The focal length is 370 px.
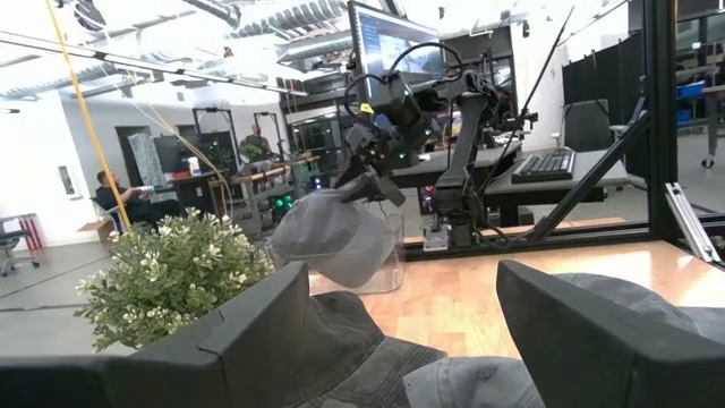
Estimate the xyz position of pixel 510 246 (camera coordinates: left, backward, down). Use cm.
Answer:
(-29.2, -73.7, 7.9)

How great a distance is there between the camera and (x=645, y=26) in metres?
0.621

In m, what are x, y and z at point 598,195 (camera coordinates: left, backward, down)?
(-0.579, -0.903, -0.030)

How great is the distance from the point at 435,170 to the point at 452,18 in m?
4.280

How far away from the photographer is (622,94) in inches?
135.90

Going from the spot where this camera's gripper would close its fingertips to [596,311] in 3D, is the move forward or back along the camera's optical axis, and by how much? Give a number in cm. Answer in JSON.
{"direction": "back", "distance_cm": 3.9}

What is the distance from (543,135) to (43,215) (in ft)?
22.420

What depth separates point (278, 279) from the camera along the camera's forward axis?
0.092m

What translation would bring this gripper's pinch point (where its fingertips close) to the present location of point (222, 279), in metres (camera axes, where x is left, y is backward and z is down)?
(0.162, -0.279, 0.057)

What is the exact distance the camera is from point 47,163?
16.990 ft

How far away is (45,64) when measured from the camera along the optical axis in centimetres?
466.9

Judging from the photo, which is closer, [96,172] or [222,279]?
[222,279]

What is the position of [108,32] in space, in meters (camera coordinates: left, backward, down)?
(2.907, -4.094, -1.978)

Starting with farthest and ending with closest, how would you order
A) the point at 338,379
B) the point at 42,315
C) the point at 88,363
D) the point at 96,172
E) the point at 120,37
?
the point at 96,172 > the point at 120,37 > the point at 42,315 > the point at 338,379 > the point at 88,363

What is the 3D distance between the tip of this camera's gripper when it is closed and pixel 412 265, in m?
0.669

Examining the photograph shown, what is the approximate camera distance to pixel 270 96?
5112mm

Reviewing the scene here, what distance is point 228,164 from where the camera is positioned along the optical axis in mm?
4873

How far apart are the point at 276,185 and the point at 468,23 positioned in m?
3.219

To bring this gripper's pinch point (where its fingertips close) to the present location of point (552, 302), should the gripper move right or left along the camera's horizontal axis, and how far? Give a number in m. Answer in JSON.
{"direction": "right", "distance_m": 0.030}

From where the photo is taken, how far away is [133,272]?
35.5 cm

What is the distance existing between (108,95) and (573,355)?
615.7 cm

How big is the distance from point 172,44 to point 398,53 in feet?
14.504

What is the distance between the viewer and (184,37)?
14.929ft

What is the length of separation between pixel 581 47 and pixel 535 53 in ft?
1.639

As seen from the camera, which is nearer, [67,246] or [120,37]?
[120,37]

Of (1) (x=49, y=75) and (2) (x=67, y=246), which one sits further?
(2) (x=67, y=246)

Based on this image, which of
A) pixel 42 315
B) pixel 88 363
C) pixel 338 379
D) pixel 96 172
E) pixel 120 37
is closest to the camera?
pixel 88 363
